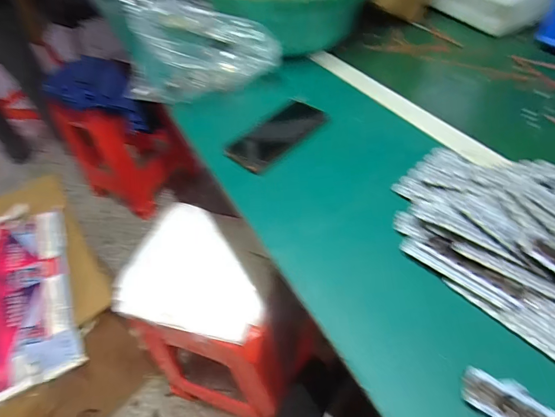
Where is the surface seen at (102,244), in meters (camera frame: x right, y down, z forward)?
(-0.733, 0.151, 1.418)

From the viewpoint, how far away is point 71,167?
2.006 metres

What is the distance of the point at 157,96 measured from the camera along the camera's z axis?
65.3 centimetres

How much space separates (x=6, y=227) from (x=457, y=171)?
1.127 meters

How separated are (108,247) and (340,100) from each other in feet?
4.024

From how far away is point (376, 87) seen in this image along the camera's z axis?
0.595m

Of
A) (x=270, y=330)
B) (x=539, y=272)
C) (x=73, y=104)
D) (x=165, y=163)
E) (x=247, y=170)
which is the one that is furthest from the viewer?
(x=165, y=163)

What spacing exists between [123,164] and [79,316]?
807 mm

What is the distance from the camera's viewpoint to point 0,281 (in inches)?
32.55

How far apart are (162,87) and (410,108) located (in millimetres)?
449

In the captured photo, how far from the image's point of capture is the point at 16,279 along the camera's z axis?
826 millimetres

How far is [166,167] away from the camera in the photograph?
1524mm

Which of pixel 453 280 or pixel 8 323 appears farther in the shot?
pixel 8 323

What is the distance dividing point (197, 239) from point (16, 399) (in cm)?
50.2

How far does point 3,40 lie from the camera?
1.621m

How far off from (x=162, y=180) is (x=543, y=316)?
1.451 meters

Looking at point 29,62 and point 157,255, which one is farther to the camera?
point 29,62

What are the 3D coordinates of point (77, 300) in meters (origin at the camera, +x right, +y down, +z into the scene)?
(-0.461, 0.212, 0.783)

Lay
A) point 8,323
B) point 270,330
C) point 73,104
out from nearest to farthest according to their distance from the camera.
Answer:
point 270,330
point 8,323
point 73,104

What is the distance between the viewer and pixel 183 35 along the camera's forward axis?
58.0 centimetres

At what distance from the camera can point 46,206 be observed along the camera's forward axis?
103.0 cm

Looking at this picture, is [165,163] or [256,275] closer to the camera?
[256,275]

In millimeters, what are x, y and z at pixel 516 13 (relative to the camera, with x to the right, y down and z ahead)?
(431, -351, 611)
